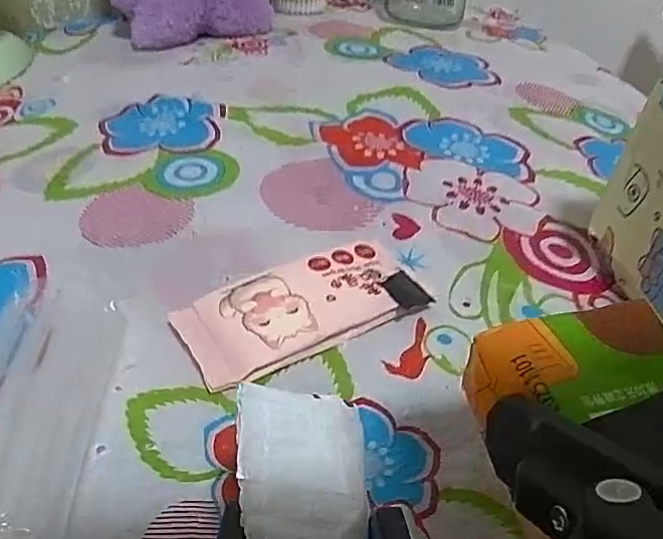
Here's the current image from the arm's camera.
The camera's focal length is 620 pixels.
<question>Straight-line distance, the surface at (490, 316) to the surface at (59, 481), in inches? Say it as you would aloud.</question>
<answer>six inches</answer>
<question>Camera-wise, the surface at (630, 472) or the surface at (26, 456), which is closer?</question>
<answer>the surface at (630, 472)</answer>
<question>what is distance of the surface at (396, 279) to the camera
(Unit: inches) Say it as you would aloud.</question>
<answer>nine inches</answer>
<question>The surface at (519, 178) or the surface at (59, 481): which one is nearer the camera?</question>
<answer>the surface at (59, 481)</answer>
